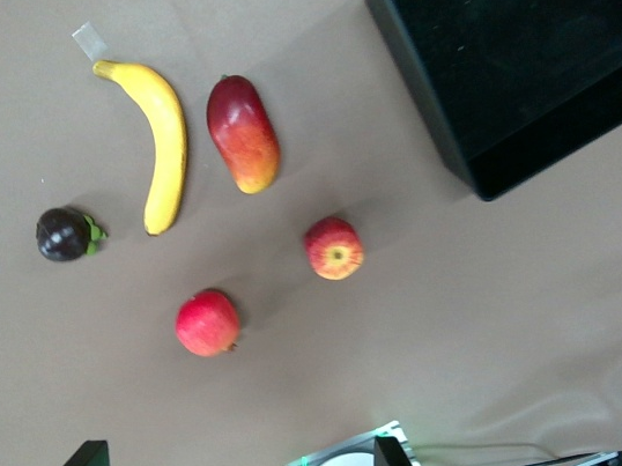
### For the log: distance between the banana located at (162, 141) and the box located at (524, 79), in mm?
about 405 mm

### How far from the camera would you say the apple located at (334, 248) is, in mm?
about 504 mm

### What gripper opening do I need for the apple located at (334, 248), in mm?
about 62 mm

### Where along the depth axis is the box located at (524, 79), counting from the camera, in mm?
about 495 mm

